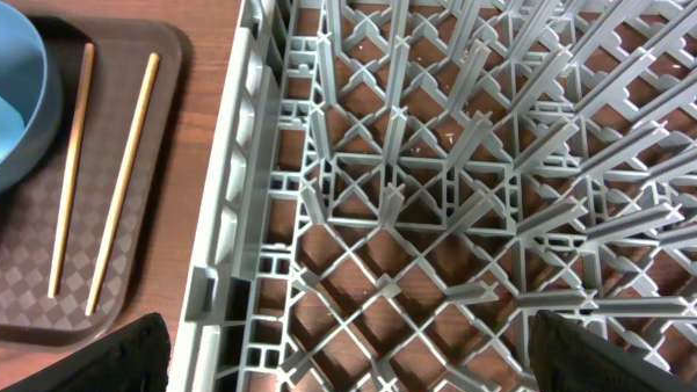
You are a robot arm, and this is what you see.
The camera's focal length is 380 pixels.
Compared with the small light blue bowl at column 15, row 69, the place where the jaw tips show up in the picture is lower.
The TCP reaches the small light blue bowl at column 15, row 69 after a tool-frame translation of 31.5 centimetres left, 4.3 centimetres up and 30.7 centimetres forward.
